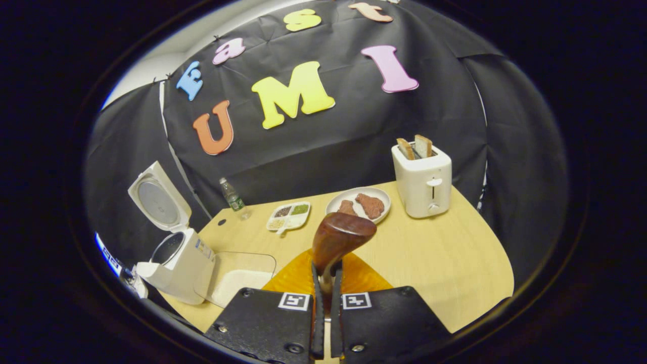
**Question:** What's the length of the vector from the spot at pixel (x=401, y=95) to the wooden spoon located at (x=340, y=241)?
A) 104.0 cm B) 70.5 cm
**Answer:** B

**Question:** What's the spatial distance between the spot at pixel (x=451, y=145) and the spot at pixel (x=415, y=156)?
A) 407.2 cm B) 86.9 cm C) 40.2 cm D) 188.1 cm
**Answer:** C

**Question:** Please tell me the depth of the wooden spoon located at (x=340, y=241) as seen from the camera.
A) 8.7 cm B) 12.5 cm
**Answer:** A

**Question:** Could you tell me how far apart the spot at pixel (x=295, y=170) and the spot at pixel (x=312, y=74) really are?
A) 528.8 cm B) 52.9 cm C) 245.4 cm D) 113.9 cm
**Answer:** B

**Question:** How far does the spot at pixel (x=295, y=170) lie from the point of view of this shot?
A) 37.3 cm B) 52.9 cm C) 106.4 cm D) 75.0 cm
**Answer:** D

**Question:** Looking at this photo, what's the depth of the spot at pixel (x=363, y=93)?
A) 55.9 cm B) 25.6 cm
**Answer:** A

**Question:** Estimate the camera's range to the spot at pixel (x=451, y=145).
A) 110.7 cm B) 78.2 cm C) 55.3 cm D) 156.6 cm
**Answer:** C

